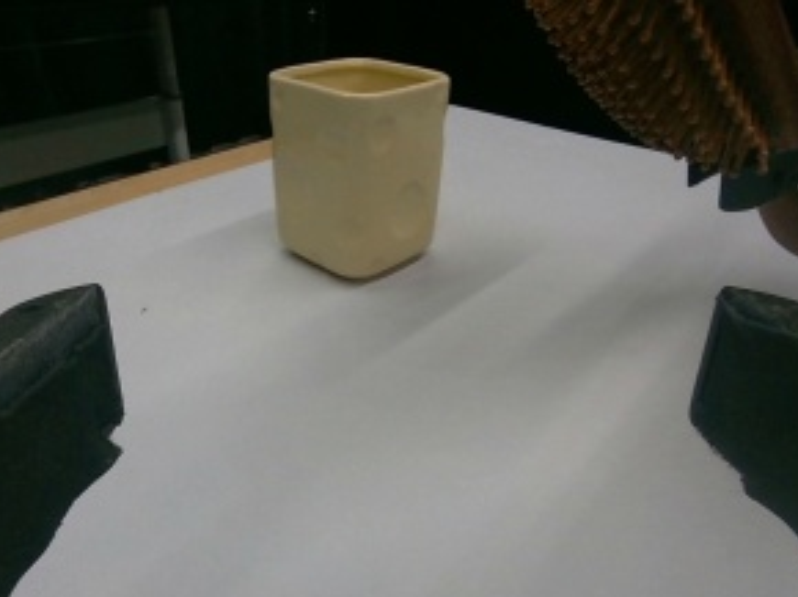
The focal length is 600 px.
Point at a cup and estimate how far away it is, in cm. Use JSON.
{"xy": [356, 108], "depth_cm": 29.8}
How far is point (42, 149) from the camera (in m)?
1.63
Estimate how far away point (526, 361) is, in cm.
30.4
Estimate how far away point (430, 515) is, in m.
0.22
